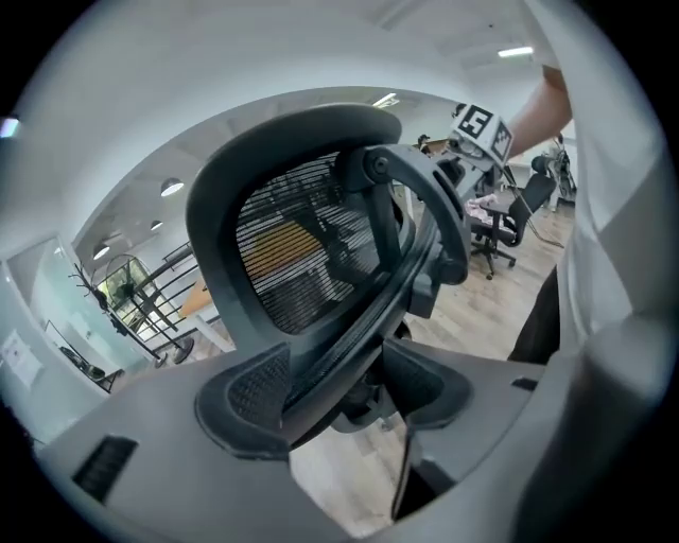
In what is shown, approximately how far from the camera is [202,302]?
2.649 ft

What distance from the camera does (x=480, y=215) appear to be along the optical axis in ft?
3.91

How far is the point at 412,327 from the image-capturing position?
1105 mm

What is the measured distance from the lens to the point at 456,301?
1.13 meters

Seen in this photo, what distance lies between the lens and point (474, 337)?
2.813 feet

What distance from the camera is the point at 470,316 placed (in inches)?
38.81
